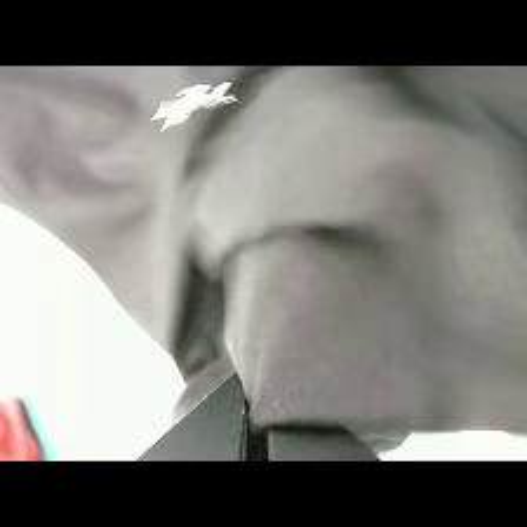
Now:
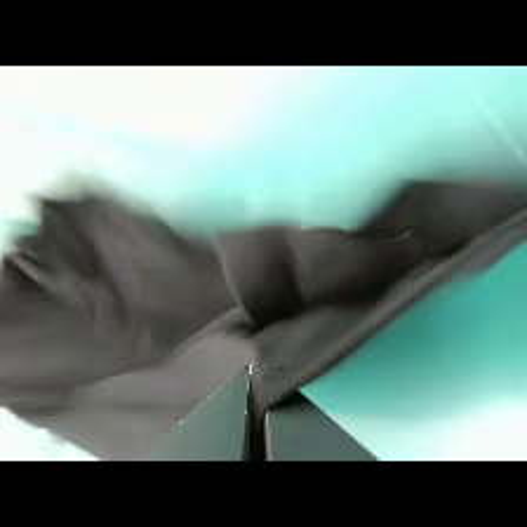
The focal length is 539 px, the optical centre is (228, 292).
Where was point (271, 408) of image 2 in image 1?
on the gripper
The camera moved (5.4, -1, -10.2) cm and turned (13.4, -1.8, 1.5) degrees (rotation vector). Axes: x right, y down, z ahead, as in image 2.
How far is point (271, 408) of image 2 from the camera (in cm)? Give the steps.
Same point in image 1: it moves with the camera, so can't triangulate
Depth by eye: about 13.0 cm
